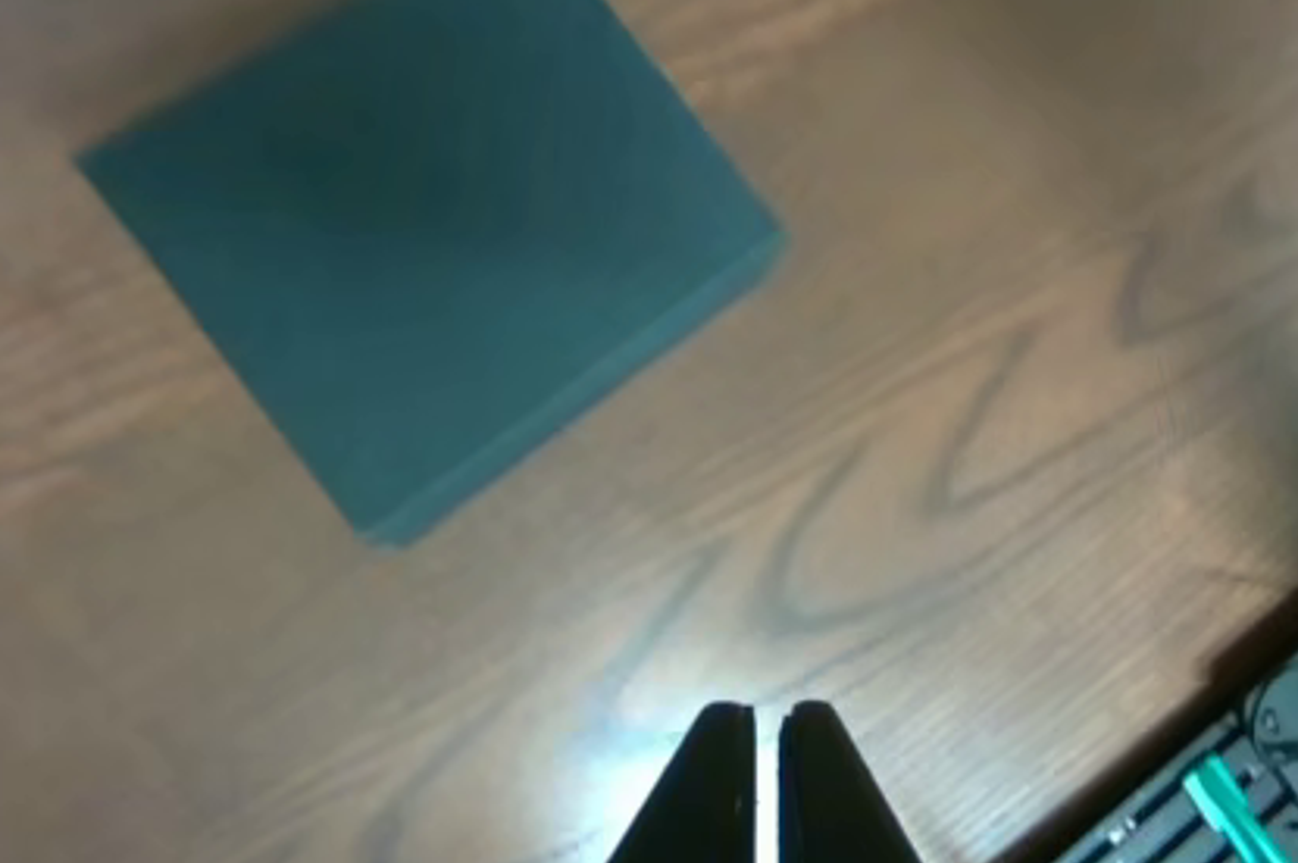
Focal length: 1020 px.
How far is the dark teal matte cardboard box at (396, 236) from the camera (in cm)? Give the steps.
Real size ≈ 19.9 cm
Endpoints: (230, 361), (643, 52)
Size in the image = √((643 - 230)² + (361 - 52)²) = 516 px
Distance = focal length · real size / size in the image = 1020 · 19.9 / 516 = 39.3 cm
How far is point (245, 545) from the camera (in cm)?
43.9
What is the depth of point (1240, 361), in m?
0.537
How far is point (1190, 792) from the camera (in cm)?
47.2
